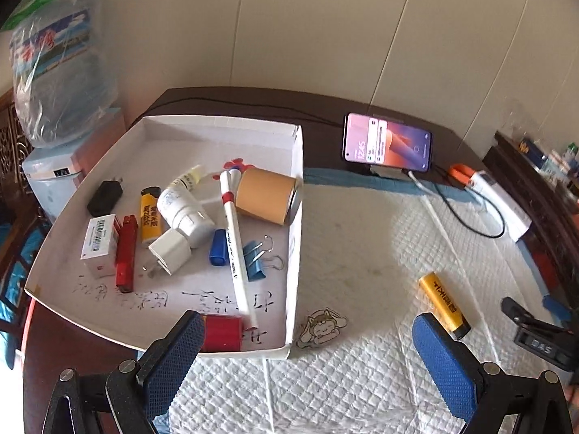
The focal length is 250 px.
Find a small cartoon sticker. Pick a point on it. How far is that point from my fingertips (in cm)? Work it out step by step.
Where the fingertips would meet: pixel (308, 312), depth ≈ 13.1 cm
Small cartoon sticker: pixel (322, 329), depth ≈ 18.1 cm
Forward = object depth − fingertip depth = 18.1 − 13.1 = 5.0 cm
Right of the fingertips ≈ 1.1 cm
Down from the fingertips ≈ 2.7 cm
Straight-line distance = √(forward² + right² + down²) = √(5.0² + 1.1² + 2.7²) = 5.8 cm
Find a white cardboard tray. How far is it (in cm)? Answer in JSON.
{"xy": [298, 209], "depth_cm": 21.9}
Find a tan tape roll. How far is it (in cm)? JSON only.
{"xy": [265, 195], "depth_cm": 20.8}
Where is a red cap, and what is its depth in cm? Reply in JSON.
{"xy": [222, 333], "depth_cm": 14.9}
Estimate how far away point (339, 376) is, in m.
0.172
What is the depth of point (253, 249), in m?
0.213
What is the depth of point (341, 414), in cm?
15.3
